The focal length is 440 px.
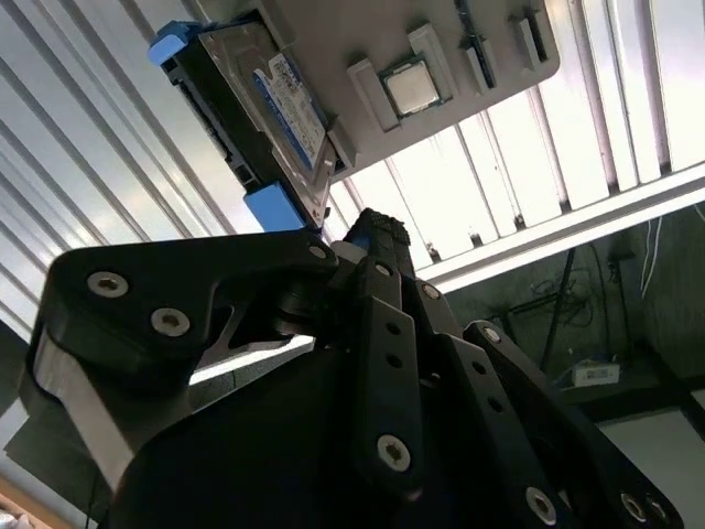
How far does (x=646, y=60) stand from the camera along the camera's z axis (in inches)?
12.34

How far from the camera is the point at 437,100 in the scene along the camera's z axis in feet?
1.042

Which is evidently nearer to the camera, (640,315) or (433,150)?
(433,150)

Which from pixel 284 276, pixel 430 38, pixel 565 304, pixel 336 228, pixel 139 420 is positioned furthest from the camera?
pixel 565 304

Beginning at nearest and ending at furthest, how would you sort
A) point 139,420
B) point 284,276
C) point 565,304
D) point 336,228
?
1. point 139,420
2. point 284,276
3. point 336,228
4. point 565,304

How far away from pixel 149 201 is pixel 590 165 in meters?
0.381

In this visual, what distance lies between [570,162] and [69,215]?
0.445 meters

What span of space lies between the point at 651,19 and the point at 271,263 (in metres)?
0.347

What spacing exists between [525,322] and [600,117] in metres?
1.231

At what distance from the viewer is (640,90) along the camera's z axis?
32.5 cm

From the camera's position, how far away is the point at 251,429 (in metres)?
0.065

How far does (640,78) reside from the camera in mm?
320

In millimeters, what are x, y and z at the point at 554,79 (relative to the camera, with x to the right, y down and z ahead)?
(153, -137, 324)

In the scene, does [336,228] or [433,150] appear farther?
[336,228]

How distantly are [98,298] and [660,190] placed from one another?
0.426 meters

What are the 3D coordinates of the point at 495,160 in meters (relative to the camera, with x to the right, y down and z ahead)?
(0.119, -0.084, 0.359)

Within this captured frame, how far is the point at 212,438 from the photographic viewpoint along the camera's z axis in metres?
0.061

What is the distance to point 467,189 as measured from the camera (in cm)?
37.3

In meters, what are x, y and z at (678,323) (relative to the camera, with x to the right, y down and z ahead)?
(1.107, 0.206, 1.460)

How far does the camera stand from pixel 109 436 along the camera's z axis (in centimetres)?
6.5

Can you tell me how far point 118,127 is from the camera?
35.7 centimetres

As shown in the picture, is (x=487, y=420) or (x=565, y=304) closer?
(x=487, y=420)
